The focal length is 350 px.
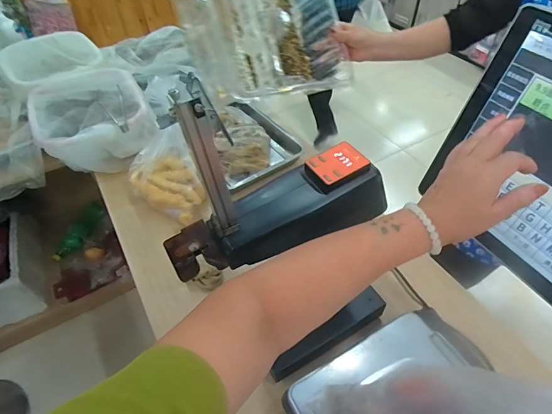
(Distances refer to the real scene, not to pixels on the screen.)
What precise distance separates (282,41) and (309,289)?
2.363ft

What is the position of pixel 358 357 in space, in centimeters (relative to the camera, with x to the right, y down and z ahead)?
(13.6, 24.6, 56.9)

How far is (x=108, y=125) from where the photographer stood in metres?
0.961

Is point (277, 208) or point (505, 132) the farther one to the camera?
point (277, 208)

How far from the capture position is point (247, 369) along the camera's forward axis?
301 mm

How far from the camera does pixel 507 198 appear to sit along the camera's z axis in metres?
0.347

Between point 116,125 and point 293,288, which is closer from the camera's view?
point 293,288

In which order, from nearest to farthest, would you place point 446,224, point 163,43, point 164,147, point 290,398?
point 446,224, point 290,398, point 164,147, point 163,43

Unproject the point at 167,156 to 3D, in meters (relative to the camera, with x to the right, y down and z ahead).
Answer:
(-0.271, -0.128, 0.890)

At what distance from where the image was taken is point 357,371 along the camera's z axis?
0.560 metres

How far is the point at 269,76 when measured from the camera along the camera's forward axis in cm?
82.9

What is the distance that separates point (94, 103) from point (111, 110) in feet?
0.320

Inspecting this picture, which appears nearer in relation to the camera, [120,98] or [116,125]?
[116,125]

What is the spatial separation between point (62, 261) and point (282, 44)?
1398 mm

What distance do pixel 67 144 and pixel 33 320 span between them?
93.0cm

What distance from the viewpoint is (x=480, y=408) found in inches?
12.29

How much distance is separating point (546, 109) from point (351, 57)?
1.812 feet

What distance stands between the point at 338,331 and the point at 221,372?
1.290ft

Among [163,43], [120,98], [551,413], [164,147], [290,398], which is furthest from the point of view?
[163,43]

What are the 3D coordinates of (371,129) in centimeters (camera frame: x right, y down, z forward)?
(65.6, -52.8, 239.3)

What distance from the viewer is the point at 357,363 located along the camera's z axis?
56.5 cm

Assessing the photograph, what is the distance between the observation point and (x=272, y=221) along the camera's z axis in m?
0.442

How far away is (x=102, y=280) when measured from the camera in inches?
61.21
